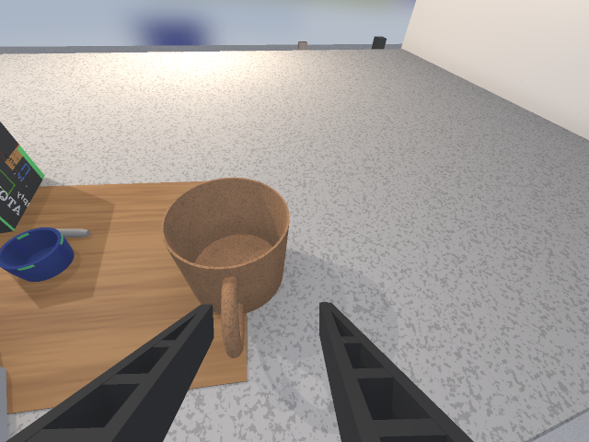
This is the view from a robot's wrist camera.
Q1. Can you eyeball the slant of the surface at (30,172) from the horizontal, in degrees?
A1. 90

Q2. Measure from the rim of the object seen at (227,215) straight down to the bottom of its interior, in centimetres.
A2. 7.0

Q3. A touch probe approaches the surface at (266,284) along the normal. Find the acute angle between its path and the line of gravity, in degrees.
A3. 88

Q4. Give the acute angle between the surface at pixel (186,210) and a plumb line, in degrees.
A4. 2

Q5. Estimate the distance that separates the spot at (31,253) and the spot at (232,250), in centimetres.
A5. 18.0

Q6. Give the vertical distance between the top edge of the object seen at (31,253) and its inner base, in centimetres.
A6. 2.2

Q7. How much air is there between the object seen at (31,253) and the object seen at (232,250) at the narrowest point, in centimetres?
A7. 10.7

